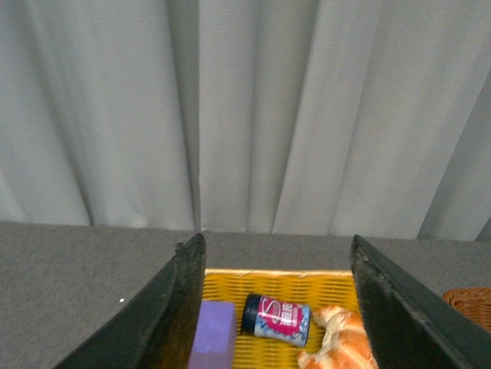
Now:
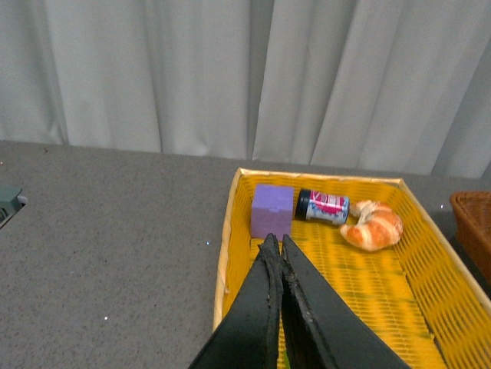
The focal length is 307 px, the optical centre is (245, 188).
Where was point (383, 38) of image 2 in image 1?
[350, 94]
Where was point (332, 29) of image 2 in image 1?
[284, 82]
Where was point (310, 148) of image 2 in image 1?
[270, 216]
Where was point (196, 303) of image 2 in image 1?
out of view
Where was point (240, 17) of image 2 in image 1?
[161, 72]
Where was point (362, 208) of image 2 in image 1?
[328, 320]
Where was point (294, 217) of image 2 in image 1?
[239, 334]
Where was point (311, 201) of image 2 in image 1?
[259, 315]
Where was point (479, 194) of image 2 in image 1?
[479, 291]
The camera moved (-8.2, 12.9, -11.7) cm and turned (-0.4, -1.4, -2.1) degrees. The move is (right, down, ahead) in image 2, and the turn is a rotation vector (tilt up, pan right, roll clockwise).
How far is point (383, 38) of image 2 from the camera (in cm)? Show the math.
In image 1: (350, 94)
Lens distortion: small
With the camera's turn undone = (350, 94) rotated by (0.4, 1.4, 2.1) degrees = (362, 95)
Disparity in y = 95 - 38 = 57 px
Pixels from centre = 95 - 188 = -93 px
Depth = (focal length * move down - pixels from centre * move ahead) / disparity = (307 * 12.9 - (-93) * (-11.7)) / 57 = (3960.3 - 1088.1) / 57 = 2872.2 / 57 = 50.4 cm
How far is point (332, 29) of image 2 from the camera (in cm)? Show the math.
In image 1: (284, 82)
Lens distortion: small
With the camera's turn undone = (284, 82) rotated by (0.4, 1.4, 2.1) degrees = (296, 81)
Disparity in y = 81 - 29 = 52 px
Pixels from centre = 81 - 188 = -107 px
Depth = (focal length * move down - pixels from centre * move ahead) / disparity = (307 * 12.9 - (-107) * (-11.7)) / 52 = (3960.3 - 1251.9) / 52 = 2708.4 / 52 = 52.1 cm
